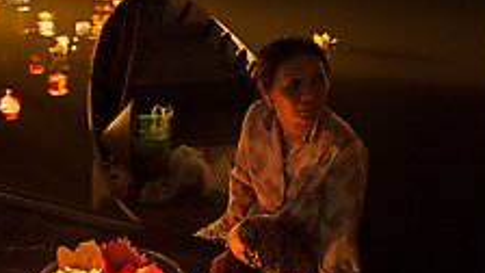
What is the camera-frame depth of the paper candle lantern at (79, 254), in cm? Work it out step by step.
Opposite edges: (55, 256), (102, 256)
True size across the line of sight ~ 22.8 cm
Size in pixels = 102 - 55 = 47 px
Focal length ~ 750 px
Distance from the camera = focal length * true size / size in pixels = 750 * 22.8 / 47 = 363.8 cm
